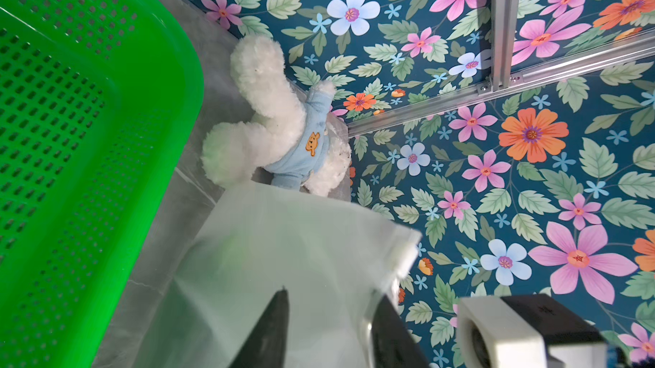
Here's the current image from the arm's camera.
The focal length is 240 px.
Q: Along the gripper's forward direction, how far do the fingertips have left to the green perforated basket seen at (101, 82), in mm? A rough figure will do. Answer in JSON.
A: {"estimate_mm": 191}
Q: To point the jaws dead-on at the green perforated basket, how much should they move horizontally and vertically in the gripper's frame, in mm? A rough figure will do. Answer in JSON. Use signs: + is right and down.
A: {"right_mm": -234, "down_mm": -48}
